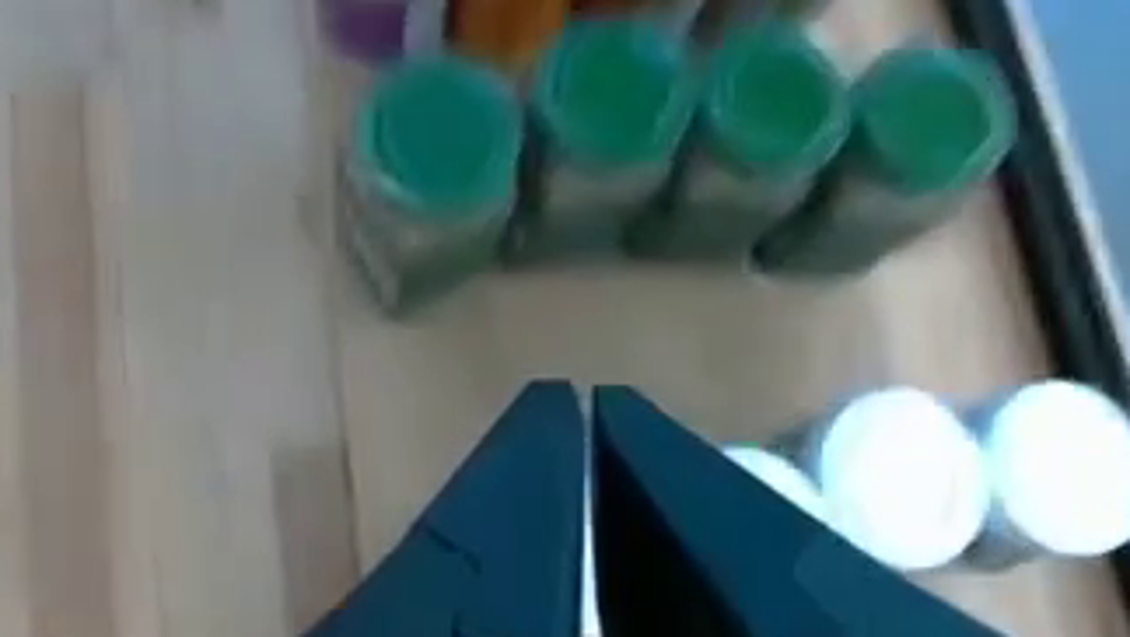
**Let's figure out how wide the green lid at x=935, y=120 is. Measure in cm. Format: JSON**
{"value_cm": 4.6}

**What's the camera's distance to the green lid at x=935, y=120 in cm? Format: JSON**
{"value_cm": 31.9}

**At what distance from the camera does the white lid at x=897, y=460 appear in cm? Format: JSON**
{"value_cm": 28.8}

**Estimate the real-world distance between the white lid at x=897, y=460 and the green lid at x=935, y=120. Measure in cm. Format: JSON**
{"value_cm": 9.7}

